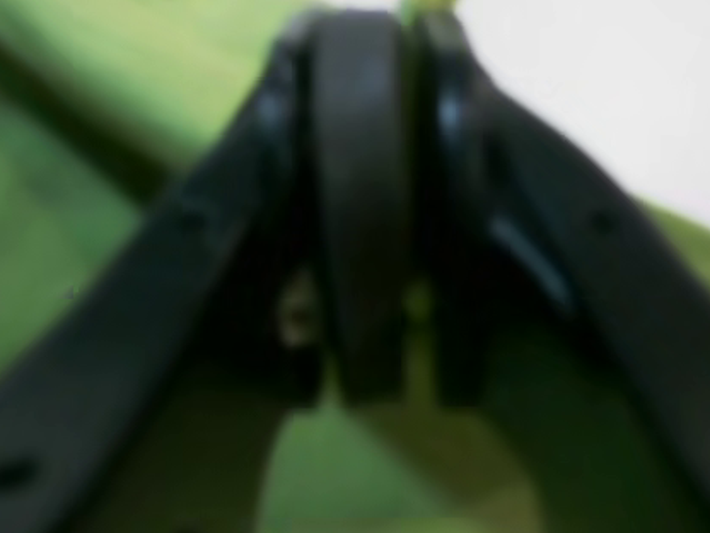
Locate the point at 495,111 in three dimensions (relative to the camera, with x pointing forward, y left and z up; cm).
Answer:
(9.6, -1.5, 1.6)

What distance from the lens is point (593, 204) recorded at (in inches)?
3.33

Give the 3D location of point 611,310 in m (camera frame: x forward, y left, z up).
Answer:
(0.072, -0.020, -0.003)

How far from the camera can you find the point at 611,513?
0.244ft

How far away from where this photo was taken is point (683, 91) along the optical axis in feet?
0.75

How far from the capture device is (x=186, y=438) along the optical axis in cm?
7.5

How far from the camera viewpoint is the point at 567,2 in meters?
0.23

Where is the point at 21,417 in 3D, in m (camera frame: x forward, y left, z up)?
(0.066, 0.022, -0.010)

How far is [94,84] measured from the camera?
0.568ft

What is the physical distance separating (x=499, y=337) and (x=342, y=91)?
0.03 meters

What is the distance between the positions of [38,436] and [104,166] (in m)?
0.12

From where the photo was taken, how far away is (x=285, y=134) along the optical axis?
9.5 cm

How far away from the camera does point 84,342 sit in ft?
0.24

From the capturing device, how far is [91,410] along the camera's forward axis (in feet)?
0.22

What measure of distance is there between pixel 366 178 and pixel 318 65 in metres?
0.01
